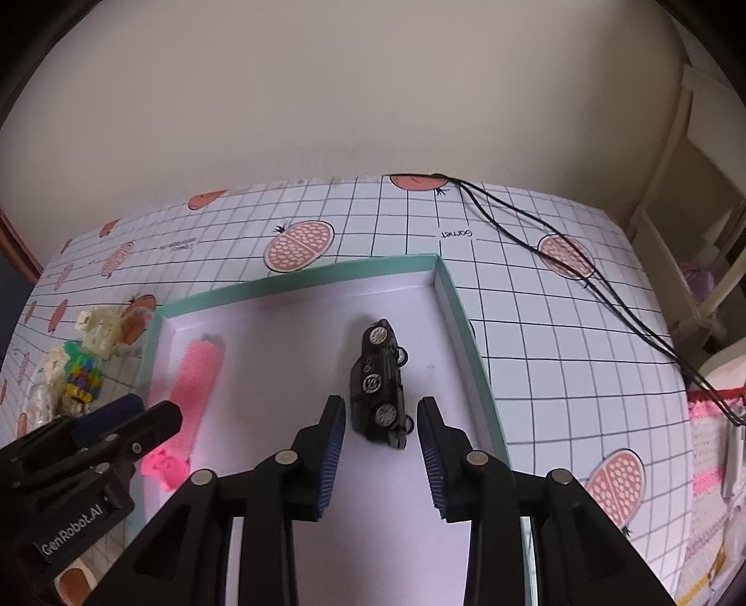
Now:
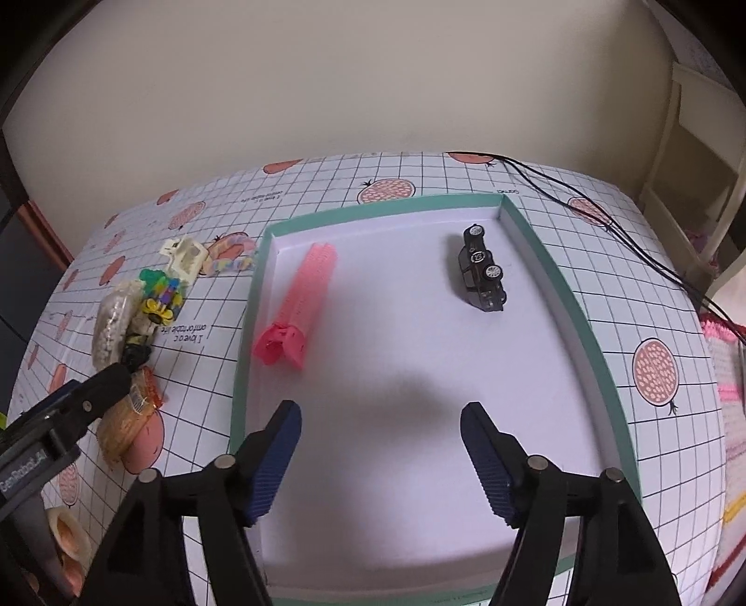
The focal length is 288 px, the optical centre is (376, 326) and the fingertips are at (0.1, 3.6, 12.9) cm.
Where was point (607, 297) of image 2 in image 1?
[569, 400]
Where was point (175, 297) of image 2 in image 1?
[91, 379]
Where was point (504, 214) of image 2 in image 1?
[438, 280]
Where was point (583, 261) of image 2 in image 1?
[544, 345]
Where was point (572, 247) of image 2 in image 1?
[533, 323]
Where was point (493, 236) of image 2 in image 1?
[419, 316]
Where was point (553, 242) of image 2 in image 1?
[507, 316]
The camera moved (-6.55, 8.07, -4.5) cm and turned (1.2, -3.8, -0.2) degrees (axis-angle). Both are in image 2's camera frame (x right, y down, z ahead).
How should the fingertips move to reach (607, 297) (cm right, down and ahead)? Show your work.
Same point in image 1: (569, 400)
Lens distortion: too large to triangulate
Depth ≈ 19.6 cm
Right of the camera ≈ 20.8 cm
Down from the camera ≈ -2.6 cm
From the fingertips = (right, down, depth) − fingertips = (20.8, -2.6, 19.6) − (0.1, 3.6, 12.9) = (20.7, -6.2, 6.7) cm
Between the fingers? no
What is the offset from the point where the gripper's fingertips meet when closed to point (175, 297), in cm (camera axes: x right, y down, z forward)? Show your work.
Same point in image 1: (91, 379)
Lens distortion: too large to triangulate
Depth ≈ 23.0 cm
Right of the camera ≈ -19.7 cm
Down from the camera ≈ -2.8 cm
From the fingertips = (right, down, depth) − fingertips = (-19.7, -2.8, 23.0) − (0.1, 3.6, 12.9) = (-19.8, -6.4, 10.1) cm
Between the fingers? no
